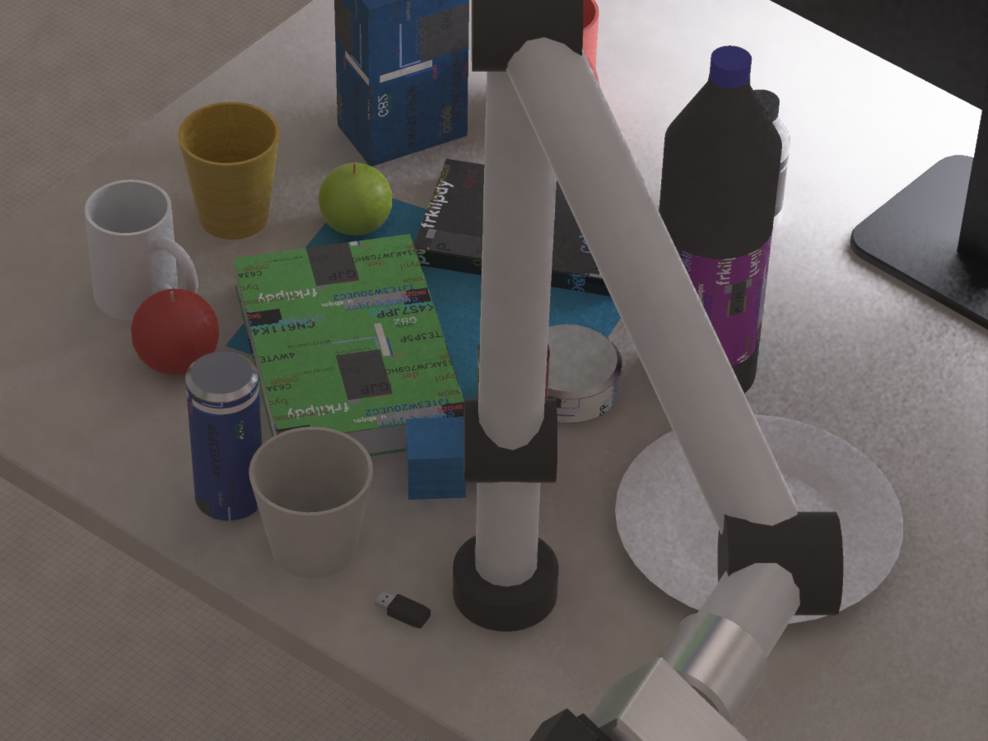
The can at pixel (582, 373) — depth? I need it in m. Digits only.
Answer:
2.16
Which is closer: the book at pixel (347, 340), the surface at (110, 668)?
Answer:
book at pixel (347, 340)
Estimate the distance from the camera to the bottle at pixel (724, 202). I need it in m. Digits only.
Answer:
2.05
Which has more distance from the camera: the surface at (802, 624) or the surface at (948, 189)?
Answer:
surface at (948, 189)
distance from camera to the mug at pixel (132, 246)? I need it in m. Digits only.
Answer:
2.20
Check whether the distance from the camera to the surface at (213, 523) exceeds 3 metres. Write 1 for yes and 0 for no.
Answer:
0
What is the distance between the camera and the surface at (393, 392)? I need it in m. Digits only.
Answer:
2.15
